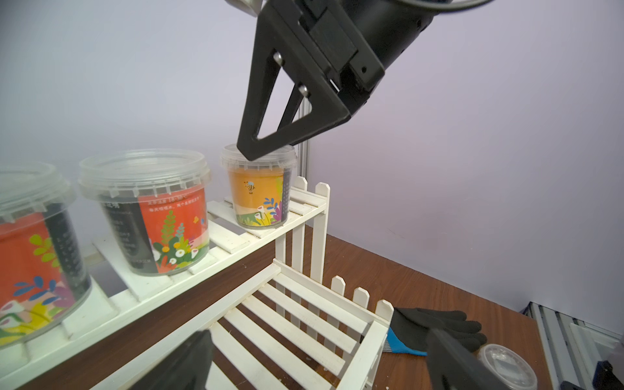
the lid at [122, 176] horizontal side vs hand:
Left
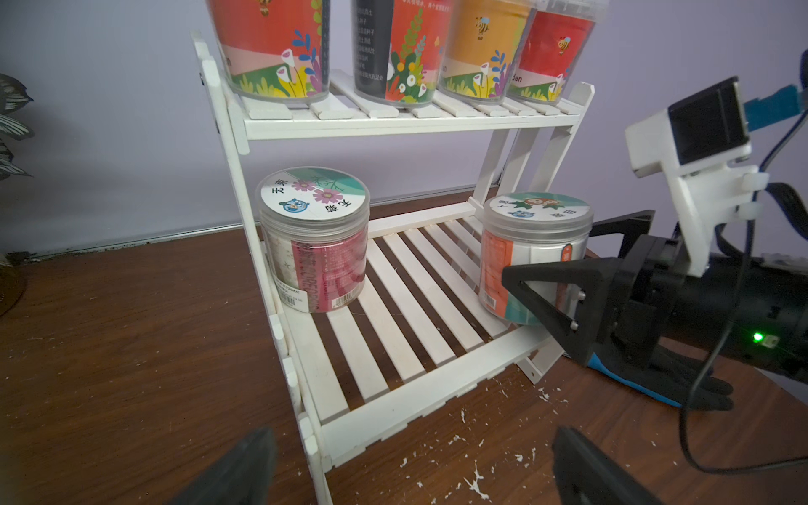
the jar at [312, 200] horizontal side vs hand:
Left
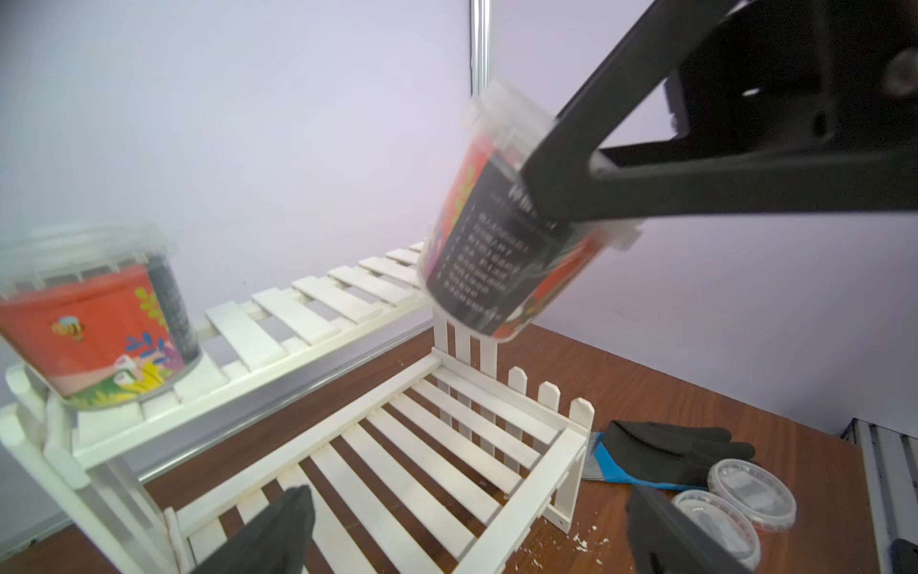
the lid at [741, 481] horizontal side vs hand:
Right
